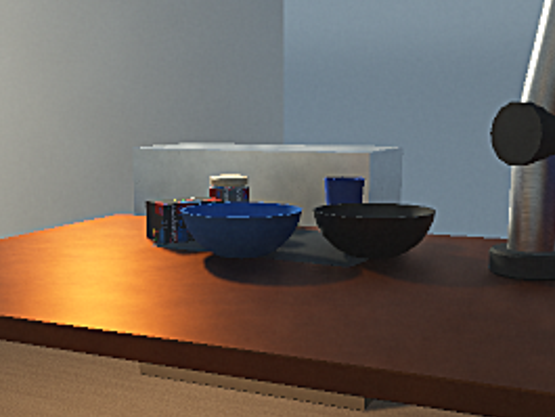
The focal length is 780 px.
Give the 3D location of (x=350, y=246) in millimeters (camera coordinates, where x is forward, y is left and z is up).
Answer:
(1188, -111, -59)

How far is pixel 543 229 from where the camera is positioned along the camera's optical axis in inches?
41.93

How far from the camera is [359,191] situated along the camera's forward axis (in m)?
1.42

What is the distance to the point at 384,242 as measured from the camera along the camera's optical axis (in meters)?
1.17

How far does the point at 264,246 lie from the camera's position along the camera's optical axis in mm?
1189

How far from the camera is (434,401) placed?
0.67 m

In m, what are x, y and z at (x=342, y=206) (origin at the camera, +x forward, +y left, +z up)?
(1.323, -0.109, 0.002)

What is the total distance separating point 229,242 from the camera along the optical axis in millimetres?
1171

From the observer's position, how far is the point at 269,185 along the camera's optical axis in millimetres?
2492

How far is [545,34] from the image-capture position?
1.03 metres

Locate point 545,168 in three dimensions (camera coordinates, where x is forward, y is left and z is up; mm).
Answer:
(1055, -355, 51)

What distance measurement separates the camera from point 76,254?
4.077 feet
